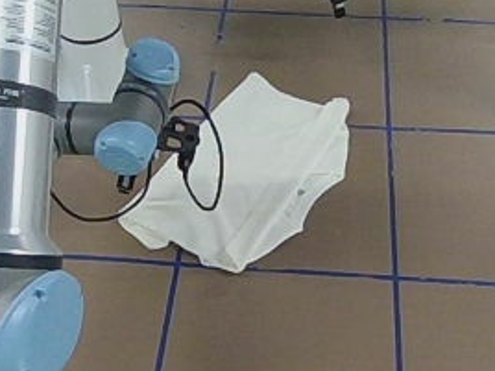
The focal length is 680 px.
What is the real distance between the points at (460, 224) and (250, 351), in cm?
49.0
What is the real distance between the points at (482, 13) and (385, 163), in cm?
60.4
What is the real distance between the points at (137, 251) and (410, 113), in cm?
67.7
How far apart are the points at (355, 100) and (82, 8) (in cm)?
60.4
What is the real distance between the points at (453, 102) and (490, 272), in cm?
46.9
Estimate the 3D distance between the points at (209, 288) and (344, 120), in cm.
50.1
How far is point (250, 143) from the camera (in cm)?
141.5
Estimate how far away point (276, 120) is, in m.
1.446
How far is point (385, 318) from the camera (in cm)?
118.5
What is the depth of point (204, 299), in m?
1.206
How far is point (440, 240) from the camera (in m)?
1.285
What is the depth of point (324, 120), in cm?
144.2
